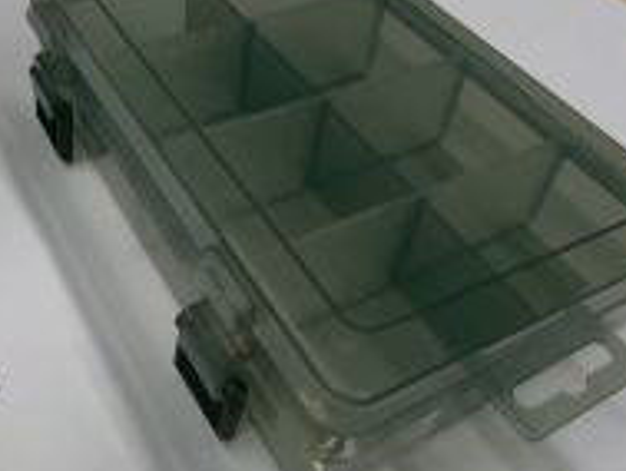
(1) How far is it from the box at 342,187 over to the spot at 64,134?
Solution: 3.8 inches
(2) Measure the spot at 256,160 to the spot at 468,177, straight line.
Solution: 2.6 inches
(3) What distance separates the box at 342,187 from the camera?
Solution: 9.2 inches
